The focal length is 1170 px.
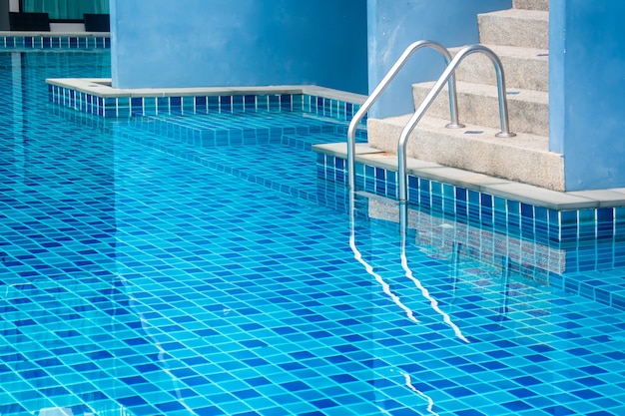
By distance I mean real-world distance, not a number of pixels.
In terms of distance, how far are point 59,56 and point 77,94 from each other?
6650 millimetres

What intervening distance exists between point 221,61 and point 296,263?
6.90 m

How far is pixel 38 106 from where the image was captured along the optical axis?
11.7 metres

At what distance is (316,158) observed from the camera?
820cm

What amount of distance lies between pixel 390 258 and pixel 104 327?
1625mm

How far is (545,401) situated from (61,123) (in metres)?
7.57

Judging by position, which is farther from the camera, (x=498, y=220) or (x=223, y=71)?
(x=223, y=71)

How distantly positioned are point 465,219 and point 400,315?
187 centimetres

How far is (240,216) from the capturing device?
6.56m

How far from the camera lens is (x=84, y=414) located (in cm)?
358

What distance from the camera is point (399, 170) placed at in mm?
6691

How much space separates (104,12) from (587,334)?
19.3 metres

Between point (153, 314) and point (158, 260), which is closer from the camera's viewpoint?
point (153, 314)

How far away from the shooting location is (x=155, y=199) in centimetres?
707

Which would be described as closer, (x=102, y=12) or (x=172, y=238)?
(x=172, y=238)

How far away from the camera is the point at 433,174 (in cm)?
675

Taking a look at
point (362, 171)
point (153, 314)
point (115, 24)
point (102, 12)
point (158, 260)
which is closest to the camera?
point (153, 314)

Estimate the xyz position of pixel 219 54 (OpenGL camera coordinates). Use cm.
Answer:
(-97, 159, -1209)

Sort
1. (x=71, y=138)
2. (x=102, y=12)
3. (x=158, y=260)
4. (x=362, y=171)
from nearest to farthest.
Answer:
(x=158, y=260) < (x=362, y=171) < (x=71, y=138) < (x=102, y=12)

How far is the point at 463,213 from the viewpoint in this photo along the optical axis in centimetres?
653

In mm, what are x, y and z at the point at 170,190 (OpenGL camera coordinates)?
(-899, 114, -7383)

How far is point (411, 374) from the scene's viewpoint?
13.0ft

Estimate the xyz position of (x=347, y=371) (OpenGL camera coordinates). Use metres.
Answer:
(0.12, -0.56, -3.99)
